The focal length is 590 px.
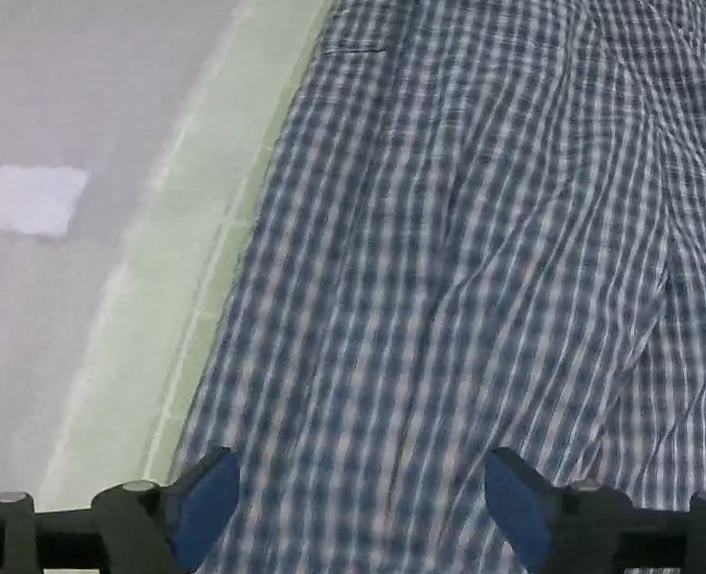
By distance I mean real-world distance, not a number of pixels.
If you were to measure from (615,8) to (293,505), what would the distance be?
1.233 feet

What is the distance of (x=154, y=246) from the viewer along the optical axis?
271 millimetres

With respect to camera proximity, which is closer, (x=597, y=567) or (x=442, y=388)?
(x=597, y=567)

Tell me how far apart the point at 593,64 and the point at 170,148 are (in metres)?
0.24

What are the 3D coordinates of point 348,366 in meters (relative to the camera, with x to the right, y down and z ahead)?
(-0.002, 0.030, 0.224)

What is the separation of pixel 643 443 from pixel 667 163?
173mm

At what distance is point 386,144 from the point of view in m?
0.28

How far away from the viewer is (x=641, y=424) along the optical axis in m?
0.23

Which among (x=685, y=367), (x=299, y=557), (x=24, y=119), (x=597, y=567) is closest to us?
(x=597, y=567)

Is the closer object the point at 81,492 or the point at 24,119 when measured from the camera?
the point at 81,492

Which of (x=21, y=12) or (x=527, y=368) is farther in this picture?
(x=21, y=12)

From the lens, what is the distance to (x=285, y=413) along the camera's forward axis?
224mm

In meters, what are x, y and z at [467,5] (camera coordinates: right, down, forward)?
(0.064, -0.160, 0.305)

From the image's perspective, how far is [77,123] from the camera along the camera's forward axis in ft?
1.00

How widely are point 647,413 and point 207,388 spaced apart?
0.621 feet

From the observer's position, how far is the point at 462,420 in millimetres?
207

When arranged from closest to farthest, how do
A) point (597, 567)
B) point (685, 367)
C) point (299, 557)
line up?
1. point (597, 567)
2. point (299, 557)
3. point (685, 367)

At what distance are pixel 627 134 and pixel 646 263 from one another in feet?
0.25

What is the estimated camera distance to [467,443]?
0.20 m

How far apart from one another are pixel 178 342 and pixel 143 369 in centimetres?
2.0

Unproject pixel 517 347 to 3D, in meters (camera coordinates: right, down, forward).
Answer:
(0.063, 0.023, 0.220)

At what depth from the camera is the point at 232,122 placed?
1.001 ft

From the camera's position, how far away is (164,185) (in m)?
0.29
